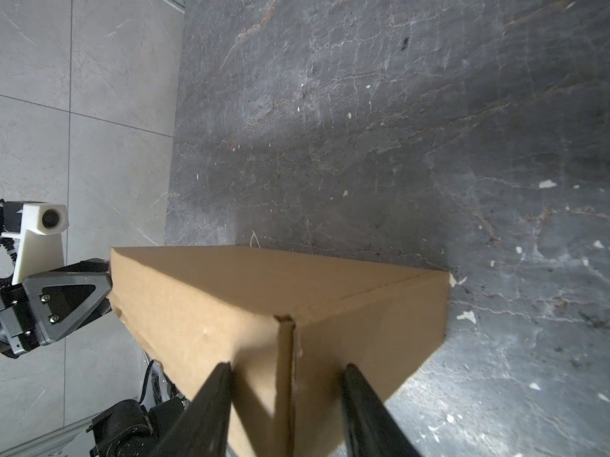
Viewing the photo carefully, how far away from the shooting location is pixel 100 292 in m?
0.251

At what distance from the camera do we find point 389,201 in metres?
0.224

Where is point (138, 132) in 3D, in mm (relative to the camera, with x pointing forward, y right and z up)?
(576, -392, 211)

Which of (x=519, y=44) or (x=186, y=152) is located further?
(x=186, y=152)

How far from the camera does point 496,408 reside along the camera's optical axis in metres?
0.176

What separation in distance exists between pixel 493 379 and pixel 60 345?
829mm

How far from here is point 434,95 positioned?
0.201 m

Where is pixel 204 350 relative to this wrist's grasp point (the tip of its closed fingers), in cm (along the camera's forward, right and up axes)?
(0.9, -3.4, 0.4)

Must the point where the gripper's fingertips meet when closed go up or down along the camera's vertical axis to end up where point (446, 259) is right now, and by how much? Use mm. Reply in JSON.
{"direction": "up", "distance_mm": 29}

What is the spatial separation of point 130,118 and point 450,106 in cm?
64.0

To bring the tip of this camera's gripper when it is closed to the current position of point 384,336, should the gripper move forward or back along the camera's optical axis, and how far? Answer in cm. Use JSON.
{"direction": "forward", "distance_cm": 2.2}

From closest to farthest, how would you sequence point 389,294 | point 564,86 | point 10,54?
point 389,294 < point 564,86 < point 10,54

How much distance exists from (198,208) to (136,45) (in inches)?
15.02

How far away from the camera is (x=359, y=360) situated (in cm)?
10.1

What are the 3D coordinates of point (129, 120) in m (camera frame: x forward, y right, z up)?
(0.558, -0.401, 0.230)

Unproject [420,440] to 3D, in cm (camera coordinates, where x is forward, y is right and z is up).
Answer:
(20.7, 9.0, -15.5)

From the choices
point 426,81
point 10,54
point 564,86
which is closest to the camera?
point 564,86

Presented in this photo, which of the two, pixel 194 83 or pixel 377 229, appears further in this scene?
pixel 194 83

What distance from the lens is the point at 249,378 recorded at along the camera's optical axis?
0.268 ft

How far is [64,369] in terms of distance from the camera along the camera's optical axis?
59.1 cm

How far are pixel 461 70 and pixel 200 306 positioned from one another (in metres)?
0.220

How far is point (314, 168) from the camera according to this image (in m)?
0.280

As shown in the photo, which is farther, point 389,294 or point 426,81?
point 426,81

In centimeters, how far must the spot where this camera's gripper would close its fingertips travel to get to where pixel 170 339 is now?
7.3

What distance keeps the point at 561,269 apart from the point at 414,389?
0.126 meters

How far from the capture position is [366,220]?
238 mm

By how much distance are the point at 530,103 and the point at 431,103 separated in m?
0.058
